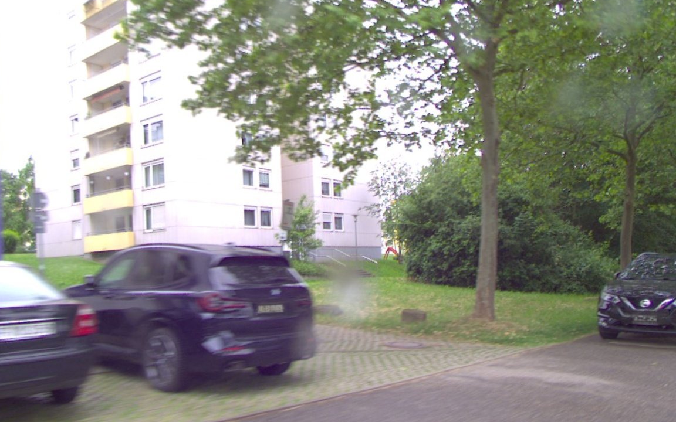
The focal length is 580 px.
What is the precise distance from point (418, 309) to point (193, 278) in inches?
374

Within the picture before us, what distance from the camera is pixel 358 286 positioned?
22088 millimetres

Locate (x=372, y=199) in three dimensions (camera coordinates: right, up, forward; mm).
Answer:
(2913, 934, 51984)

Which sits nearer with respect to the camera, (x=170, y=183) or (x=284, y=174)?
(x=170, y=183)

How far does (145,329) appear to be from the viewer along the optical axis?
6.57 m

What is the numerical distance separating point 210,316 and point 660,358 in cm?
678

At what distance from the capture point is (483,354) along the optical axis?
9.07m

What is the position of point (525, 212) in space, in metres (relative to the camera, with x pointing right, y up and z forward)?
(7.41, -0.10, 24.49)

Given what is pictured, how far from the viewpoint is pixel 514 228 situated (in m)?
24.7

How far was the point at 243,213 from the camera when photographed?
1514 inches

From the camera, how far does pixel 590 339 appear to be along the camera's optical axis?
1114 cm

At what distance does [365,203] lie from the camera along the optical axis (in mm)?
50980

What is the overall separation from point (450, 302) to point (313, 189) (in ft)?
93.6

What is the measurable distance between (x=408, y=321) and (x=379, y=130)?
5.40 meters

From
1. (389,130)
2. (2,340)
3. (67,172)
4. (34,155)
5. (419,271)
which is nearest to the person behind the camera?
(2,340)

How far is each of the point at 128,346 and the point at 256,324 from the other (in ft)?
6.33

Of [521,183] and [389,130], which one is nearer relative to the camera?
[389,130]

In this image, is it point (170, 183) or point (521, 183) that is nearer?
point (521, 183)

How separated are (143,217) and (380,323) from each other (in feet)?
87.8

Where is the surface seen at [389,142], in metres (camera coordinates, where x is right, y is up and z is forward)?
(1.32, 1.70, 15.67)

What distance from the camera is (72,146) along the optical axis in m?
43.1

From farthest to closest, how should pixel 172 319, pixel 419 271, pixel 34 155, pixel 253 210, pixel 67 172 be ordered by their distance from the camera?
pixel 34 155 > pixel 67 172 > pixel 253 210 > pixel 419 271 > pixel 172 319

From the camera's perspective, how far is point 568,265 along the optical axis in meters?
25.4
